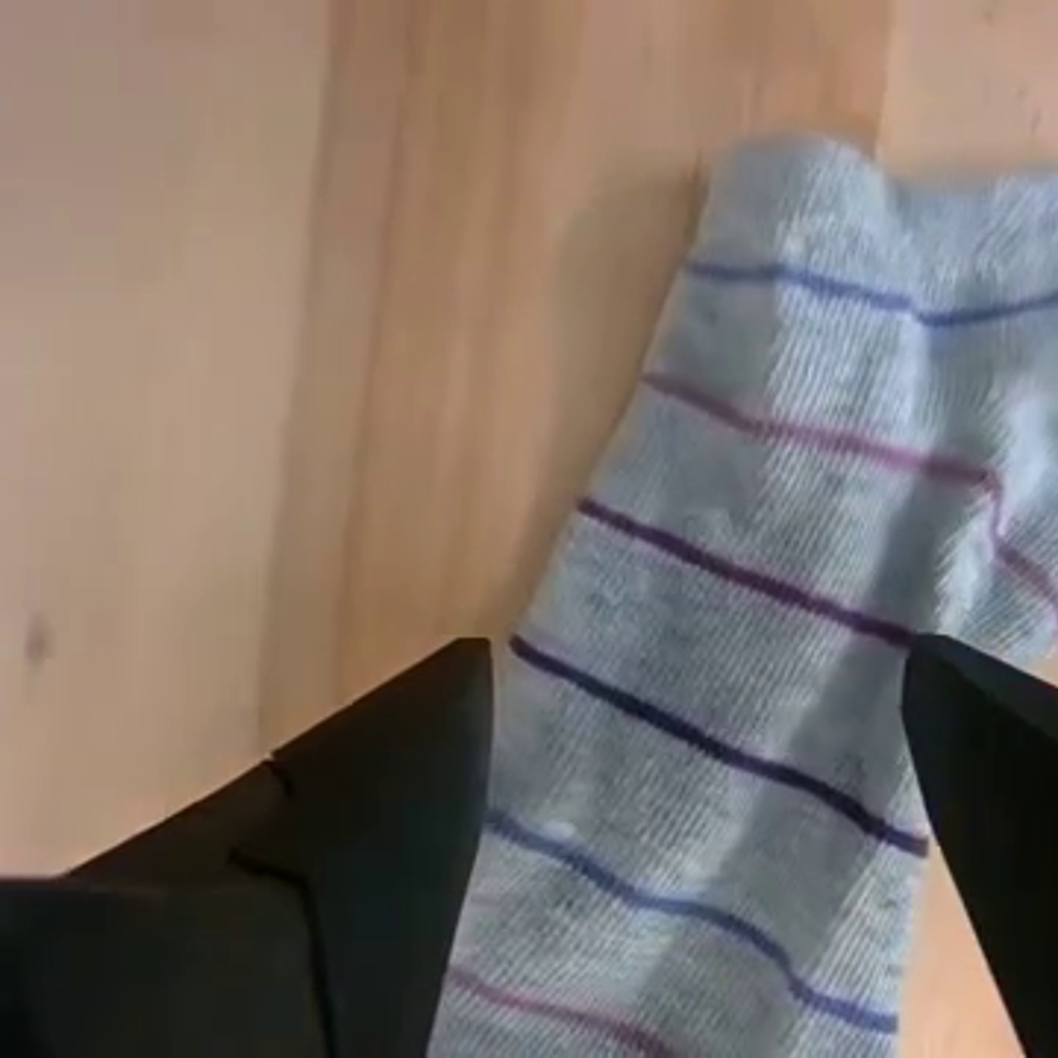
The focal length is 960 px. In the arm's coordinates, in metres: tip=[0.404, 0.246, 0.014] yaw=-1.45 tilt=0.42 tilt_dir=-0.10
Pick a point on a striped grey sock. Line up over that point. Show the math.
Striped grey sock: pixel (827, 559)
Where the gripper would land: (713, 683)
Gap right in the image ≈ 0.013 m
Gap up in the image ≈ 0.016 m
Image right, in the arm's axes = (cos(yaw), sin(yaw)) = (cos(-1.45), sin(-1.45)) = (0.121, -0.993)
Image up, in the arm's axes = (-sin(yaw), cos(yaw)) = (0.993, 0.121)
Move = gap right × image right + gap up × image up = 0.013 × (0.121, -0.993) + 0.016 × (0.993, 0.121) = (0.017, -0.011) m
Target = tip + move = (0.404, 0.246) + (0.017, -0.011) = (0.421, 0.235) m
Distance to move = √(0.017² + (-0.011)²) = 0.02025 m
Lined up to begin with (within 0.02 m)? 0.02025 ≥ 0.02, so no
